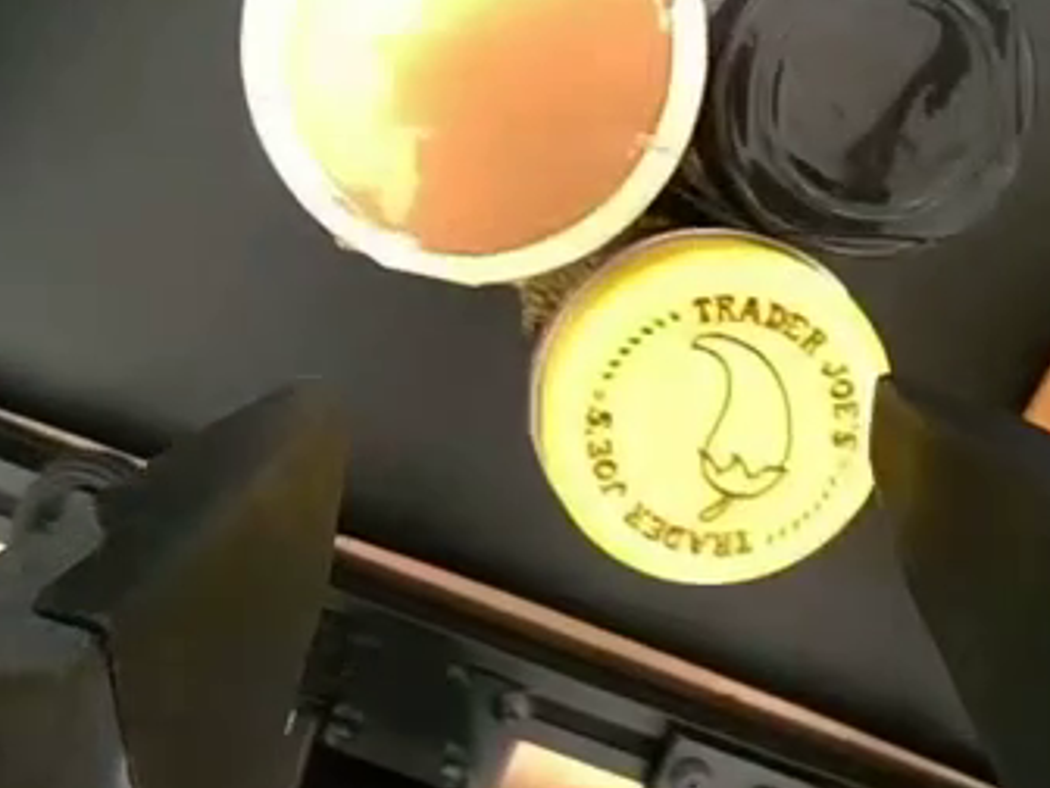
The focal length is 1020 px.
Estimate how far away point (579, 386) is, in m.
0.141
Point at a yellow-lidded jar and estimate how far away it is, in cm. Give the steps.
Position in the image: (707, 370)
Edges: (710, 232), (710, 583)
Size in pixels = 583 − 232 = 351 px
Physical size ≈ 5.1 cm
Depth = focal length × physical size ÷ size in pixels = 1020 × 5.1 ÷ 351 = 14.8 cm
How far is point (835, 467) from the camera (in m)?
0.143
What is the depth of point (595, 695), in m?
0.247
